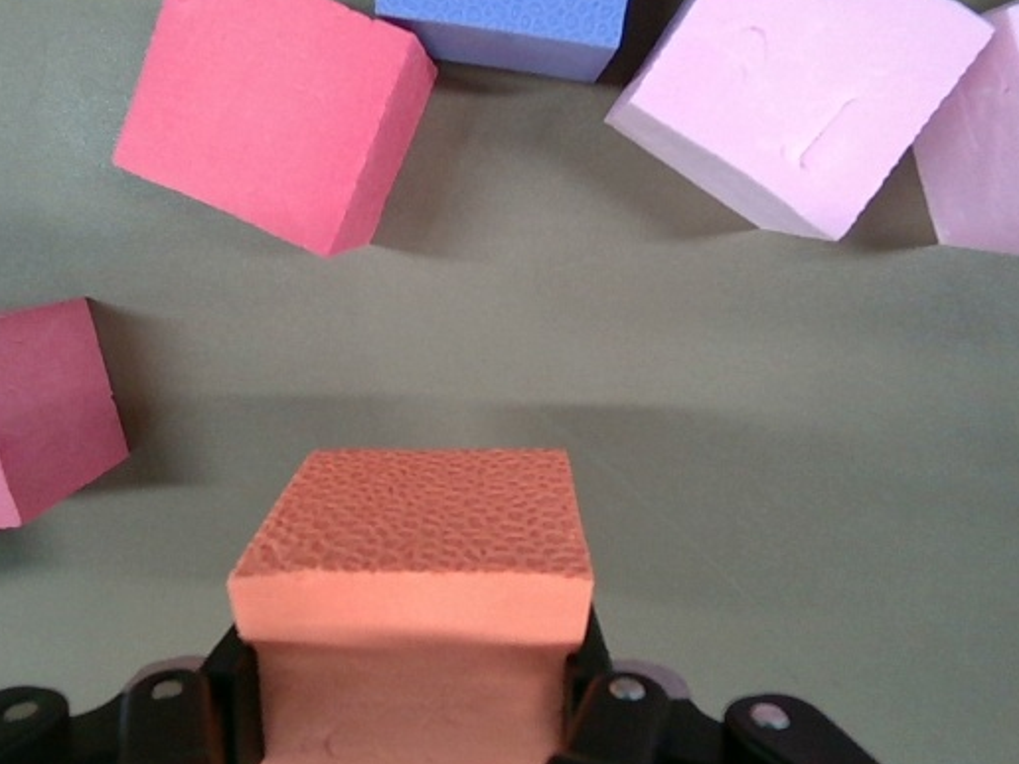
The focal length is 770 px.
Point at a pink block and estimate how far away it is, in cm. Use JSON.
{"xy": [277, 103], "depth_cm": 18.9}
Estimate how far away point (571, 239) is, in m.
0.251
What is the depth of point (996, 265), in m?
0.244
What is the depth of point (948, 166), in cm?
22.1
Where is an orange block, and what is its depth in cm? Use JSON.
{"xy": [409, 591], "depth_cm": 13.0}
